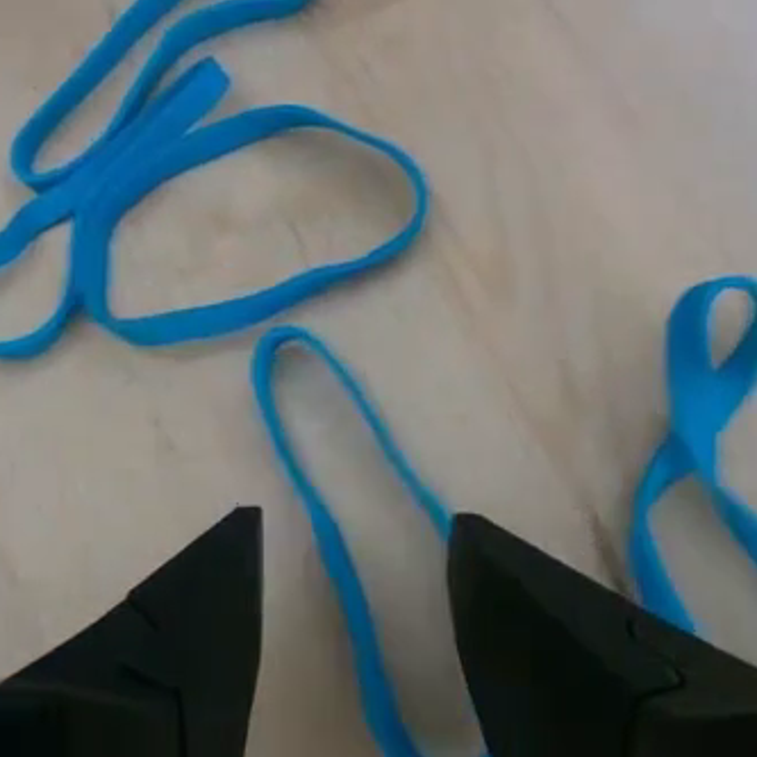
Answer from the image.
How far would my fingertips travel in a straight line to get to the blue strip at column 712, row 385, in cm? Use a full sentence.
The distance from the fingertips to the blue strip at column 712, row 385 is 6.4 centimetres.
